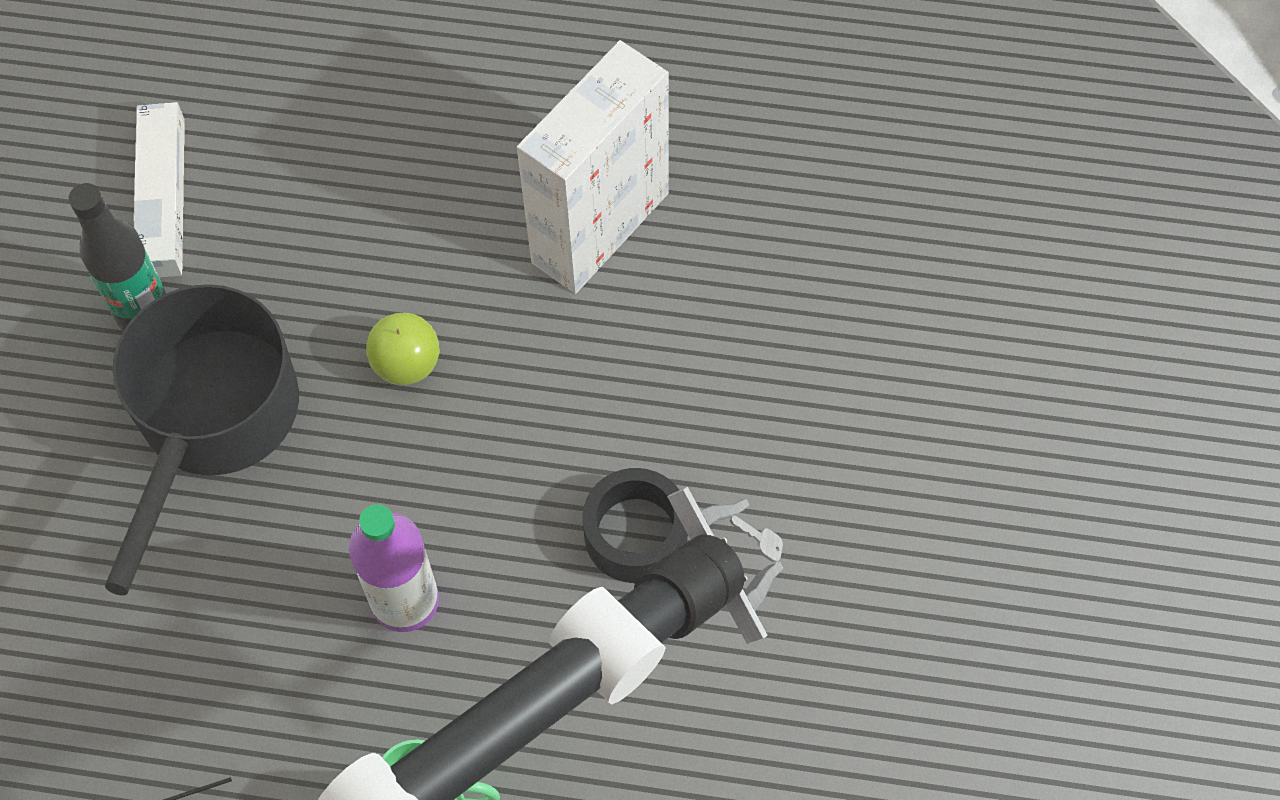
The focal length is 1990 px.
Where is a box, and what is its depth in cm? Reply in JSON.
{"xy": [160, 185], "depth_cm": 211.4}
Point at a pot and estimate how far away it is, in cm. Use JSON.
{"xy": [200, 389], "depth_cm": 204.6}
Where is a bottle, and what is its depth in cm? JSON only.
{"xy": [114, 256], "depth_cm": 194.2}
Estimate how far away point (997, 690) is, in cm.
190.3
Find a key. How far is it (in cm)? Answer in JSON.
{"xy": [764, 538], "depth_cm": 163.7}
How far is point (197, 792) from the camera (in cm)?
186.9
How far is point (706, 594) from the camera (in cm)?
153.3
